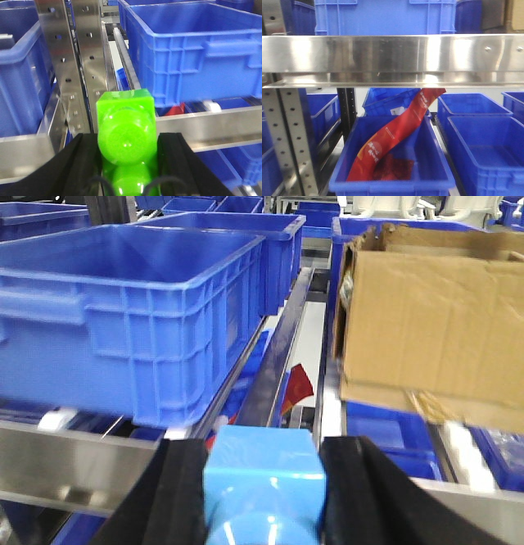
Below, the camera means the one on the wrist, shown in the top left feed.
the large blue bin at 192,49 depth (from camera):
0.387 meters
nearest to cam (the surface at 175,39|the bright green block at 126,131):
the bright green block at 126,131
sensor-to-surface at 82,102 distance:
0.472 meters
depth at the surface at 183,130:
0.414 meters
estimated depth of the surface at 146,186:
0.097 meters
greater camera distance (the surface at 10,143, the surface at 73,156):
the surface at 10,143
